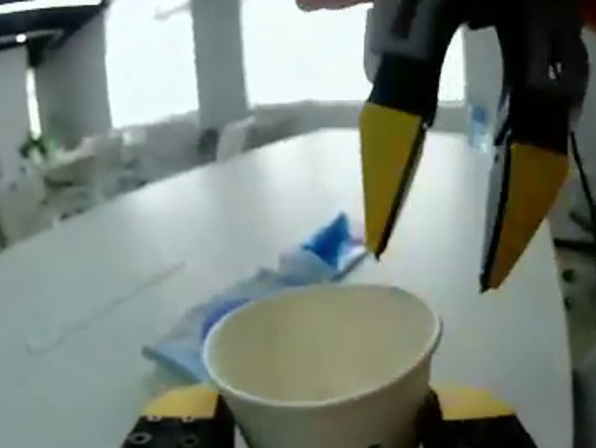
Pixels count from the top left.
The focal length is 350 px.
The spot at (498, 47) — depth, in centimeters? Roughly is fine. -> 177 cm
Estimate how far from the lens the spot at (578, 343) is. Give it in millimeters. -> 1084 mm
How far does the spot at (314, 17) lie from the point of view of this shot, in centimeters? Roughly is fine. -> 237 cm
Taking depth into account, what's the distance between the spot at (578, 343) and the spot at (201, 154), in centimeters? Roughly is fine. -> 265 cm
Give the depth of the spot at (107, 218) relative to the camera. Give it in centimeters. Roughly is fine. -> 87 cm
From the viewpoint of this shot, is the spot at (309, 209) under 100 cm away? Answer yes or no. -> yes
